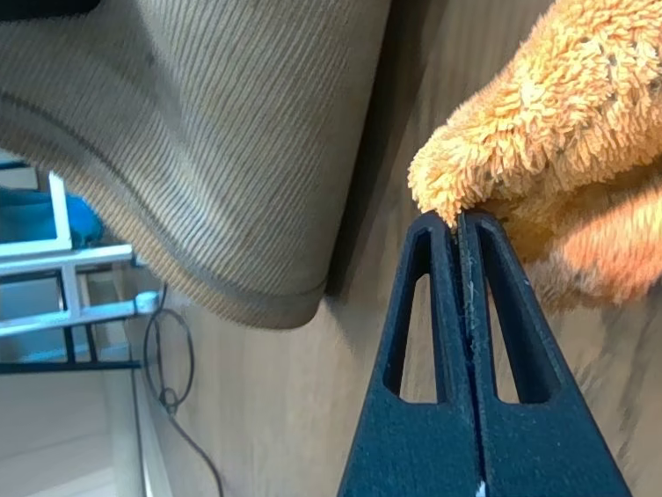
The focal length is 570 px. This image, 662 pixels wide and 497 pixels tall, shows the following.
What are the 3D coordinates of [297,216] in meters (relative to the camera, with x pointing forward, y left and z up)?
(0.330, 0.018, 0.017)

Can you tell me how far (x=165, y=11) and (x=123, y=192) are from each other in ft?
0.352

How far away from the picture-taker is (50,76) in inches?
11.62

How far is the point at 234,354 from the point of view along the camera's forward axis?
0.705 m

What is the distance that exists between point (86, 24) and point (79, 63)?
2.0cm

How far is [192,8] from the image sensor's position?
0.815 feet

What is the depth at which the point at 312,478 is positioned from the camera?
51.0cm

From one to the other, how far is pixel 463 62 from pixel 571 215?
148mm

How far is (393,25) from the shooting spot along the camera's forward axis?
30.1cm

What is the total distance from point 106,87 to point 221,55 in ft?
0.232

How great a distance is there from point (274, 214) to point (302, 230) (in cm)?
2.4

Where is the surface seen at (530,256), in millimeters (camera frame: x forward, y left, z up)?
(137, -50, -2)

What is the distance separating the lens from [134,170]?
31.7cm

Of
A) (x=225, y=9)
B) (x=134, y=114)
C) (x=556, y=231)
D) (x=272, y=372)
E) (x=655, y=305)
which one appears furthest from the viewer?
(x=272, y=372)

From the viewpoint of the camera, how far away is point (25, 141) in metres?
0.311

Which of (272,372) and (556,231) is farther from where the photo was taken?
(272,372)

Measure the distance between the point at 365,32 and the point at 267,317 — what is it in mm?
194

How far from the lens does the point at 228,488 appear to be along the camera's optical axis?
82.8 cm

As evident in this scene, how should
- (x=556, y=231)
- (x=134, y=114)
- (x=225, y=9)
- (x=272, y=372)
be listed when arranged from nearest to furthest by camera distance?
(x=556, y=231)
(x=225, y=9)
(x=134, y=114)
(x=272, y=372)

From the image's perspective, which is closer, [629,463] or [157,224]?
[629,463]

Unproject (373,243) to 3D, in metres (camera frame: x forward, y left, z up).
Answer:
(0.356, -0.028, 0.003)

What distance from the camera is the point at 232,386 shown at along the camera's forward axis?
736 mm

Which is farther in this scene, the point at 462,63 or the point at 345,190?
the point at 345,190
